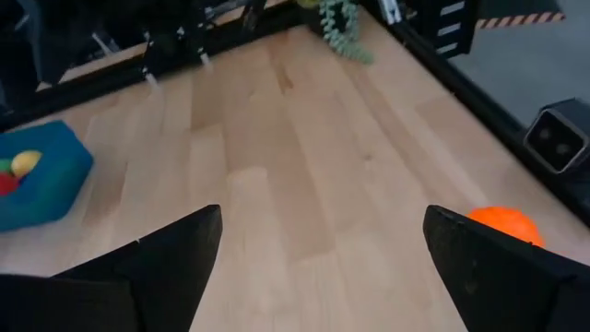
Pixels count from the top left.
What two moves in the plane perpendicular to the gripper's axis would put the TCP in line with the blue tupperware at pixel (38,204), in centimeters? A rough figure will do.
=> left 31 centimeters / down 10 centimeters
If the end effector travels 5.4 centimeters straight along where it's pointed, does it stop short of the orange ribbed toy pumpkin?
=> yes
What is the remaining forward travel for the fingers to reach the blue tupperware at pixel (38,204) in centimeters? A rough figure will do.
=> 21 centimeters
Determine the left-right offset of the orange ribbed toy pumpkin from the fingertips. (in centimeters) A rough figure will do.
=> right 13 centimeters
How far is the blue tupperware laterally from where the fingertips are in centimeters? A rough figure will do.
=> left 31 centimeters
